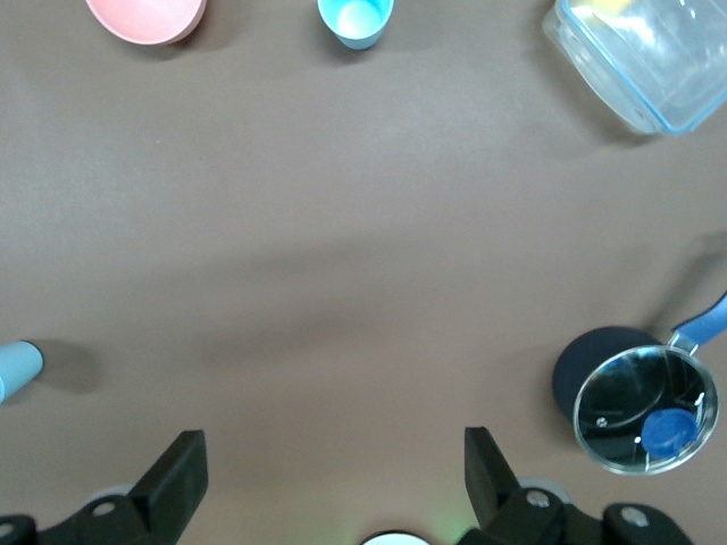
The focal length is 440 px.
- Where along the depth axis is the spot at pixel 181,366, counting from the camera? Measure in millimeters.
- The camera sees the spot at pixel 181,366 at a depth of 627 millimeters.
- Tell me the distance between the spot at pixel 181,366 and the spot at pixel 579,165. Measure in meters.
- The vector from the spot at pixel 181,366 to the spot at pixel 579,165 has a length of 0.60 meters.
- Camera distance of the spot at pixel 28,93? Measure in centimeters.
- The spot at pixel 28,93 sits 55 centimeters from the camera.
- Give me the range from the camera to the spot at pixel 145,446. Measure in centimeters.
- From the lens, the spot at pixel 145,446 is about 66 centimeters away.
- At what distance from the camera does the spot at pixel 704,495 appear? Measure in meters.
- The distance from the camera to the spot at pixel 704,495 is 0.64 meters.
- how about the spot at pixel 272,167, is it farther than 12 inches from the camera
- yes
